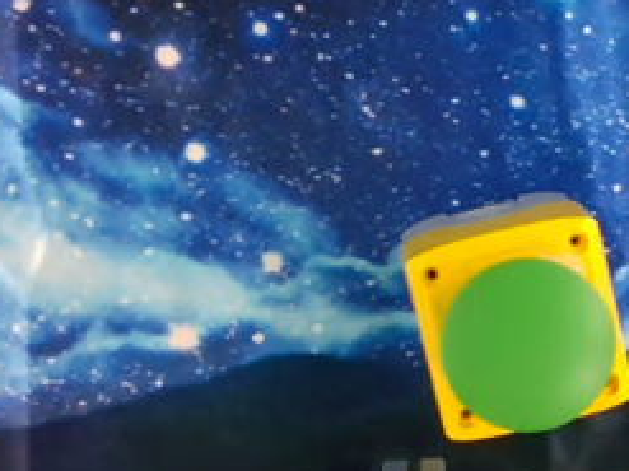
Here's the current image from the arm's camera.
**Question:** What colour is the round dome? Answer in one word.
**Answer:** Green

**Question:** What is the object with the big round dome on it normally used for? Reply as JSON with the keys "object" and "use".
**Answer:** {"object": "push button", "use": "pressing to trigger or switch something"}

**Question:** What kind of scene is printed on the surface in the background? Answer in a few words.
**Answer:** A starry night sky above dark hills

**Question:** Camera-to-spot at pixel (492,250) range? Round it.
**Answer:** 15 in

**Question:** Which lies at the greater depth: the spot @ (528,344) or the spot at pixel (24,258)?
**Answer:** The spot at pixel (24,258)

